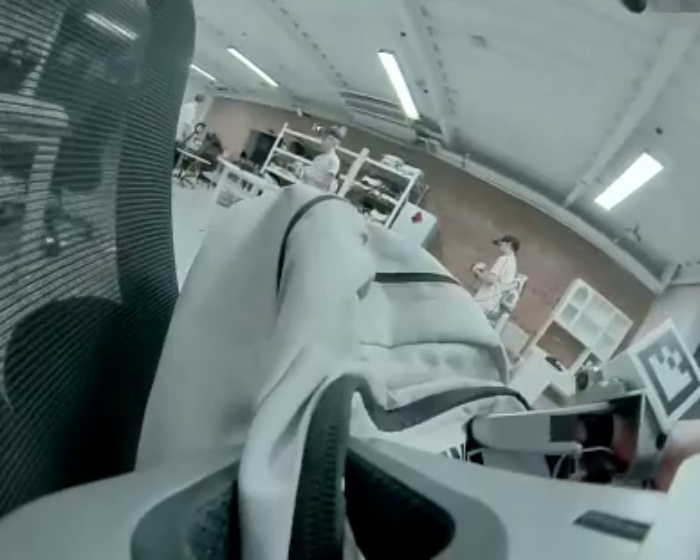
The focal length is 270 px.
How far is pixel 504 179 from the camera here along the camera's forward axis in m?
3.67

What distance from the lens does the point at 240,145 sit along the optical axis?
198.01 inches

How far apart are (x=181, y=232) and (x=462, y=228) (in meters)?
3.85

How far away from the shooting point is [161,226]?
19.8 cm

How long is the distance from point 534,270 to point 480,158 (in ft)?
6.30

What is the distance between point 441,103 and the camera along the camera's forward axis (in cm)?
317.3

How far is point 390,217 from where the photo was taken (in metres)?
4.04

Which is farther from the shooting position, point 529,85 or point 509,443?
point 529,85

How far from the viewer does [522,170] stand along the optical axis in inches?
143.83

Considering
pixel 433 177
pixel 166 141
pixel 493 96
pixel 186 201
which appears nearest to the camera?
pixel 166 141

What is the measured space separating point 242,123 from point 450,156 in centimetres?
416.5

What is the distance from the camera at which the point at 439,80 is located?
9.314 feet

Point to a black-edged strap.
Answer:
[311, 524]

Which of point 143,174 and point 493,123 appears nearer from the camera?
point 143,174

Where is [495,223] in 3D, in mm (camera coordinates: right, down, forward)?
(2199, -871, 3942)

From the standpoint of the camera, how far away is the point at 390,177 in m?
4.23

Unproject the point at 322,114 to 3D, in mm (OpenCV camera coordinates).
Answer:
(-465, -3192, 4840)

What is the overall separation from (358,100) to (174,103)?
16.372ft
